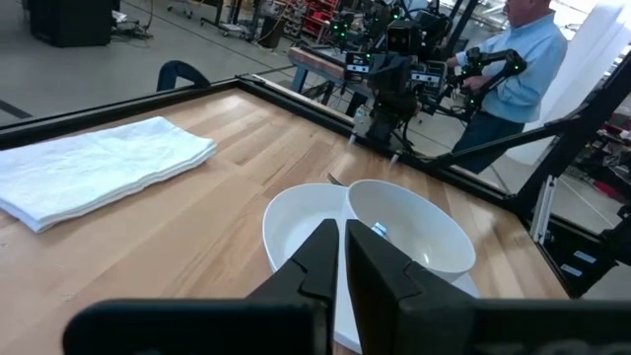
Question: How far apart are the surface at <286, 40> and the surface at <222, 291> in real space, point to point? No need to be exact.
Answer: 507 centimeters

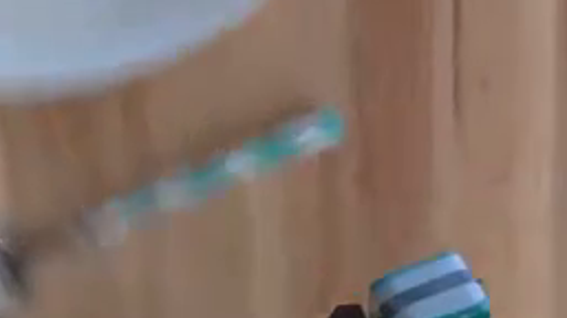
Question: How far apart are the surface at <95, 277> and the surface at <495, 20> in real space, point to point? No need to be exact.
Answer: 19 centimeters

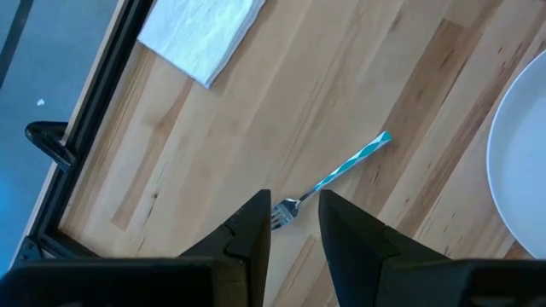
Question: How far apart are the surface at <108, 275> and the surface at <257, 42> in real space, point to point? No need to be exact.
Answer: 33 centimeters

